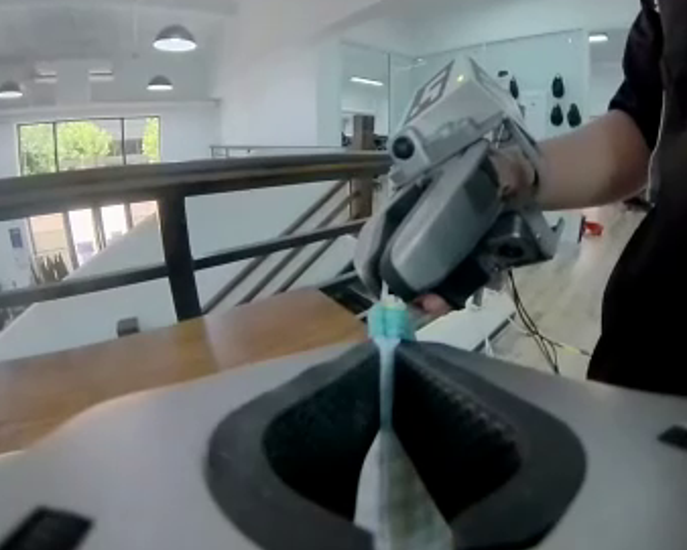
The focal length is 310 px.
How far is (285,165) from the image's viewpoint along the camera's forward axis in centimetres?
72.3

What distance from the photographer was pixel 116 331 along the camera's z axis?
1921 millimetres

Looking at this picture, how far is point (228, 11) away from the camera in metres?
3.597

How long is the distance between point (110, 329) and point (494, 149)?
2.492m

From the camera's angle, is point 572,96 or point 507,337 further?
point 572,96

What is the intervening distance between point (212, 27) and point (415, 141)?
6.190m

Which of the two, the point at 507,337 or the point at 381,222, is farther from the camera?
the point at 507,337

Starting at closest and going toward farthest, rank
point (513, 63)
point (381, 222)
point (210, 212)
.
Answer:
point (381, 222), point (210, 212), point (513, 63)

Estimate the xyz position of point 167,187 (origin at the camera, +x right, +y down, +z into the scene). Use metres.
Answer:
(-0.369, -0.163, 0.578)

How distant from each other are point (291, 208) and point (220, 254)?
1.711 m

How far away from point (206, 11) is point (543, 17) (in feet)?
15.898

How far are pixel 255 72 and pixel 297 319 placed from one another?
4.814m

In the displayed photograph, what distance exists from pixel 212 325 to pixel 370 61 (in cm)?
417.9

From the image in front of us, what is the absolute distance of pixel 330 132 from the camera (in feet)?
10.918

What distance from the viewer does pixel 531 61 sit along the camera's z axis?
7.859 feet

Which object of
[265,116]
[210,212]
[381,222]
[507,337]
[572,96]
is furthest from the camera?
[265,116]

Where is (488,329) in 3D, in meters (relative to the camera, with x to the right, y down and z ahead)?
(0.736, 0.311, 1.505)

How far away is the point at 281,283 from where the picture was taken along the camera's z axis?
256.3 cm

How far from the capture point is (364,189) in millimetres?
2713

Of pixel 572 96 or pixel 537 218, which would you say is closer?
pixel 537 218

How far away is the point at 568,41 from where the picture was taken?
2013 mm

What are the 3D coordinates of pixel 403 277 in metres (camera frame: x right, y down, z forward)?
(0.022, 0.001, 0.113)

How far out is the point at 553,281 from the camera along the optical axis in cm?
226.5
